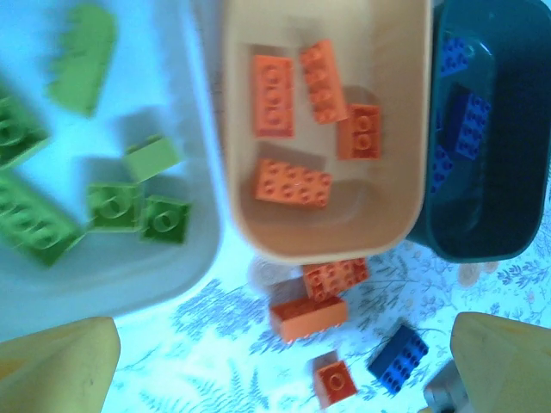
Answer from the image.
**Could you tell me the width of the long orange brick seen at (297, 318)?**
32 millimeters.

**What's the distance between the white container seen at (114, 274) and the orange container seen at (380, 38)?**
297 millimeters.

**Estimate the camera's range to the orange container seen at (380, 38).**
298 millimeters.

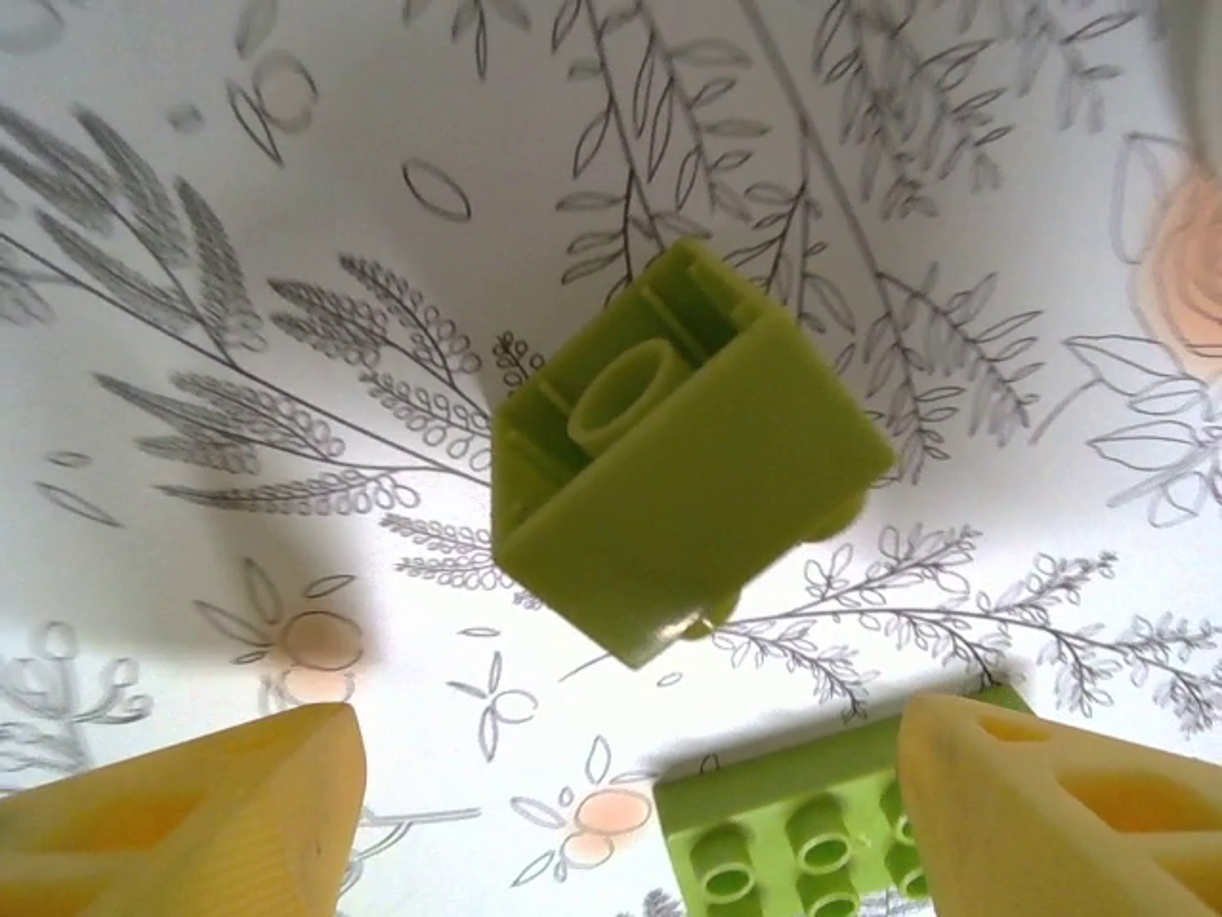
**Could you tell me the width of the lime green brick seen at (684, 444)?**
31 millimeters.

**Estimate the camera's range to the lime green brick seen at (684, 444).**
61 millimeters.

